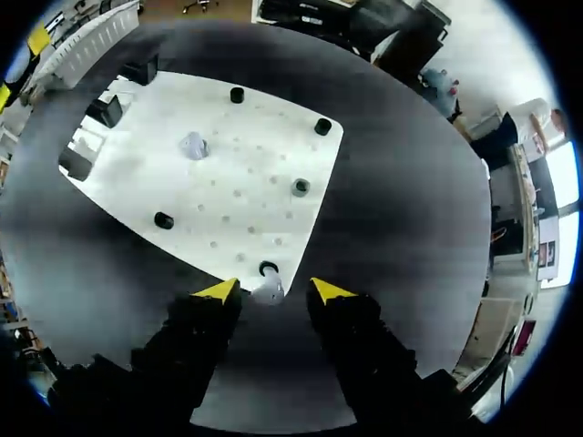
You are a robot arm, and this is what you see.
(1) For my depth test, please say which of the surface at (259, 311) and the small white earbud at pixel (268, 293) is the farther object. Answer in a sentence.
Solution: Of the surface at (259, 311) and the small white earbud at pixel (268, 293), the more distant from the viewpoint is the surface at (259, 311).
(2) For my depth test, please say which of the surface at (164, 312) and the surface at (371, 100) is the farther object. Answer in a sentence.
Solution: Of the surface at (164, 312) and the surface at (371, 100), the more distant from the viewpoint is the surface at (371, 100).
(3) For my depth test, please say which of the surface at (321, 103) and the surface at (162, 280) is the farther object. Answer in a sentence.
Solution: Of the surface at (321, 103) and the surface at (162, 280), the more distant from the viewpoint is the surface at (321, 103).
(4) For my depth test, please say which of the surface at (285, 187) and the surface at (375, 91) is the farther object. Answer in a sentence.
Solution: Of the surface at (285, 187) and the surface at (375, 91), the more distant from the viewpoint is the surface at (375, 91).
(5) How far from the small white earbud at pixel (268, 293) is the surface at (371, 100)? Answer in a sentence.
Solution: A string stretched from the surface at (371, 100) to the small white earbud at pixel (268, 293) would measure 23.2 centimetres.
